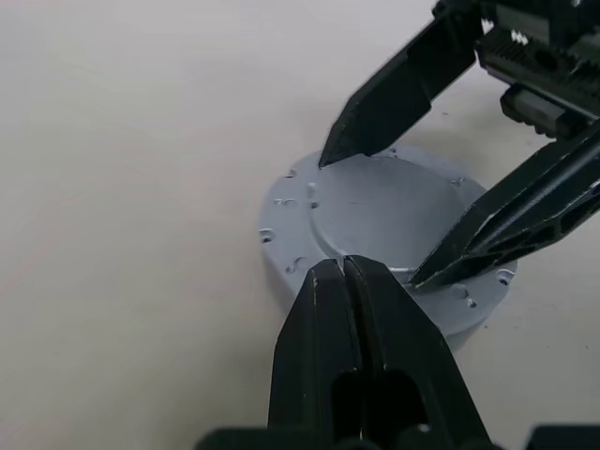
In this image, the depth of the point at (412, 52) is roughly 14cm.
The lid near (375, 201) lies at roughly 14cm from the camera.
A string stretched from the lid near (375, 201) to the point at (194, 402) would measure 9cm.
The distance between the lens and the point at (194, 402) is 11cm.
From the point at (537, 90) to the point at (579, 214) it is 5cm.
The scene depth at the point at (579, 214) is 9cm.
The point at (562, 165) is at a depth of 9cm.
The estimated depth of the point at (537, 90) from the camera is 11cm.
